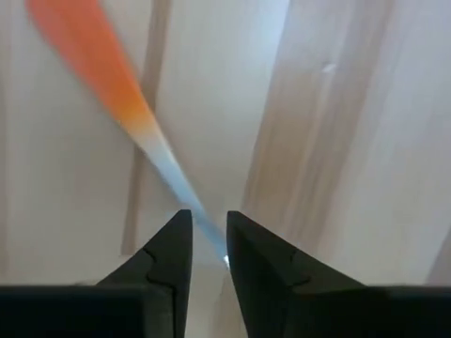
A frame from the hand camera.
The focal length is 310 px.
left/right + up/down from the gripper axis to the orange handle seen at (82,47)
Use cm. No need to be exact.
5 centimeters left, then 6 centimeters up
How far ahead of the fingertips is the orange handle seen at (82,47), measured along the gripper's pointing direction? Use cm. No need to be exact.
2 centimeters
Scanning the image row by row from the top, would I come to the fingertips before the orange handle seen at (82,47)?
no
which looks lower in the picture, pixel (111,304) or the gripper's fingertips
pixel (111,304)
